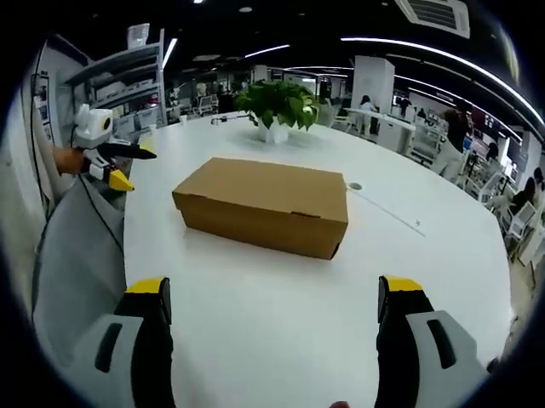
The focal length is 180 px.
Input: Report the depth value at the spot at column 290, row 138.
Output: ~0.857 metres
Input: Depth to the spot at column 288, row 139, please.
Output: ~0.828 metres
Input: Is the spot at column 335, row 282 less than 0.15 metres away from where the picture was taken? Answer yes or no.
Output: no
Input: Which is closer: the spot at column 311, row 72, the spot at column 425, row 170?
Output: the spot at column 425, row 170
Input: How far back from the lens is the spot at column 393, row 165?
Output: ~0.642 metres
